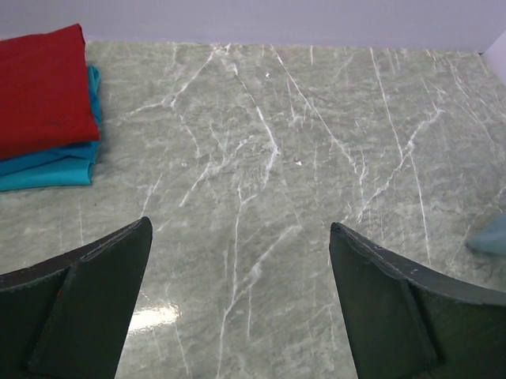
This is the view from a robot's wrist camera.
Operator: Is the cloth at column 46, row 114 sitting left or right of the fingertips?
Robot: Left, judging by the image.
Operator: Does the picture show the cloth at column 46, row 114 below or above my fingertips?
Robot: In the picture, the cloth at column 46, row 114 is above the fingertips.
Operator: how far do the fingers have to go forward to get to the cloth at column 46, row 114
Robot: About 8.0in along the axis.
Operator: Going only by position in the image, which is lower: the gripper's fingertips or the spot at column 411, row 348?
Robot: In the image, the spot at column 411, row 348 appears lower than the gripper's fingertips.
